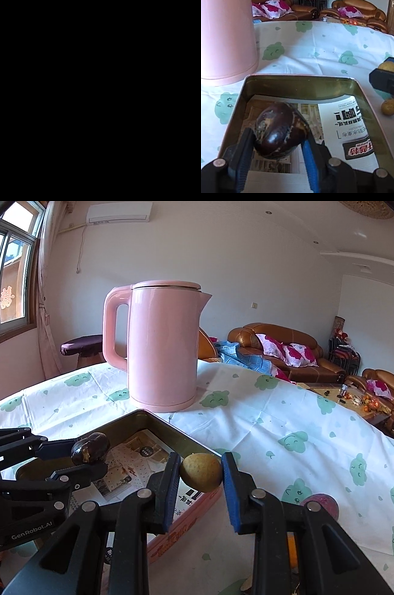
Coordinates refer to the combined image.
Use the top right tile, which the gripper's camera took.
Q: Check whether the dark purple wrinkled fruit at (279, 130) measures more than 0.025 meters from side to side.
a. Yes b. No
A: a
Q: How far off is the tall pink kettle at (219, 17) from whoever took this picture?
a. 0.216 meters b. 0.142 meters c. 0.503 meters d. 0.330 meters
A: a
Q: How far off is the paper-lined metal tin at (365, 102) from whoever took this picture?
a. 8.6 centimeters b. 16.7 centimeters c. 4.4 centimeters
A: b
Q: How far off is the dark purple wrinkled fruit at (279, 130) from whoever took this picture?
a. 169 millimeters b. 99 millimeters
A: b
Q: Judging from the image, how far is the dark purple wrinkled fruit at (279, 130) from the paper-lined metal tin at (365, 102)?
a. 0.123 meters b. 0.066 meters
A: a
